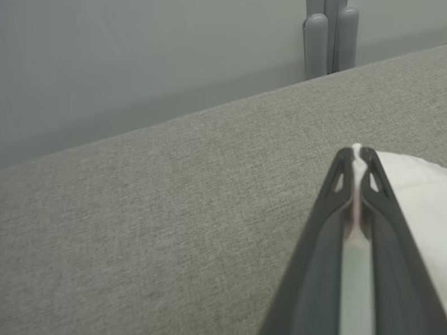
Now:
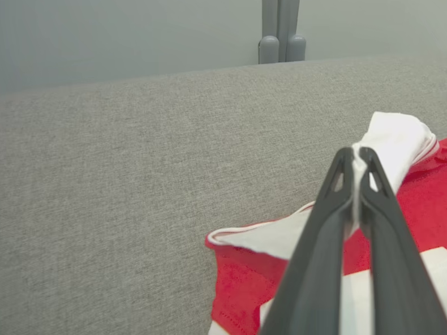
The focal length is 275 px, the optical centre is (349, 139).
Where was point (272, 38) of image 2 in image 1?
[319, 16]
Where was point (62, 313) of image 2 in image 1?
out of view
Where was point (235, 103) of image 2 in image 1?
[307, 176]
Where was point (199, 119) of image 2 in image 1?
[260, 216]
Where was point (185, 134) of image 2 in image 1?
[246, 253]
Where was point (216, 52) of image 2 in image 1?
[255, 42]
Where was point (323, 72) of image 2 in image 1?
[418, 93]
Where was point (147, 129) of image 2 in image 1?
[190, 247]
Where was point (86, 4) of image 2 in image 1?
[93, 8]
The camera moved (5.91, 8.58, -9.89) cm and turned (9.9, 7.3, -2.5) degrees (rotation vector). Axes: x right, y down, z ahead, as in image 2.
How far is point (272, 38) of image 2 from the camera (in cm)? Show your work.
Match in image 1: (319, 16)
Lens distortion: small
With the camera's turn undone = (319, 16) rotated by (-9.9, -7.3, 2.5) degrees = (290, 66)
Shift in y = 66 - 38 = 28 px
Pixels from centre = 66 - 139 = -73 px
Depth = (focal length * move down - pixels from centre * move ahead) / shift = (275 * 8.58 - (-73) * (-9.89)) / 28 = (2359.5 - 721.97) / 28 = 1637.53 / 28 = 58.5 cm
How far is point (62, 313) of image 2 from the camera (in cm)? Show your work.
Match in image 1: out of view, so can't triangulate
Depth ≈ 13.2 cm
